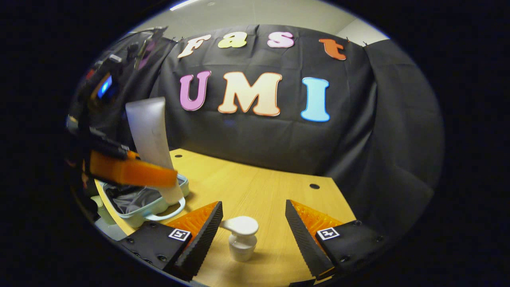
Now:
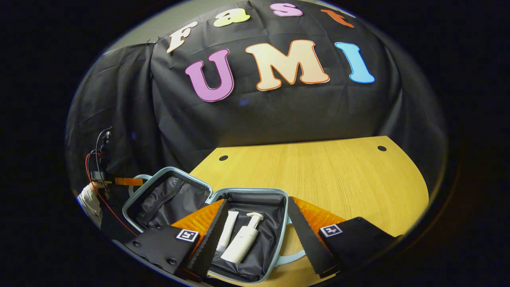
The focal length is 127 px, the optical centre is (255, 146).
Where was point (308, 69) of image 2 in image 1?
[263, 101]
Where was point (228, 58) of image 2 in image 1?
[208, 79]
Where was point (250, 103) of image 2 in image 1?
[210, 120]
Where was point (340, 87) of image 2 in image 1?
[287, 122]
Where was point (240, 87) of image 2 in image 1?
[208, 104]
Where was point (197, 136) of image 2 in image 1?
[169, 134]
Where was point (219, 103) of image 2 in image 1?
[191, 113]
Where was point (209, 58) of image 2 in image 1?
[197, 75]
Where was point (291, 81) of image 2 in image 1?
[245, 109]
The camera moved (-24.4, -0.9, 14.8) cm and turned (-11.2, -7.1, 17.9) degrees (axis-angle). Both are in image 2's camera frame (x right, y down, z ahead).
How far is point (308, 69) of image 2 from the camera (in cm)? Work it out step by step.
In image 1: (263, 101)
Lens distortion: too large to triangulate
Depth ≈ 47.2 cm
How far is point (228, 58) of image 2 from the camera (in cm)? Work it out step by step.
In image 1: (208, 79)
Lens distortion: too large to triangulate
Depth ≈ 50.1 cm
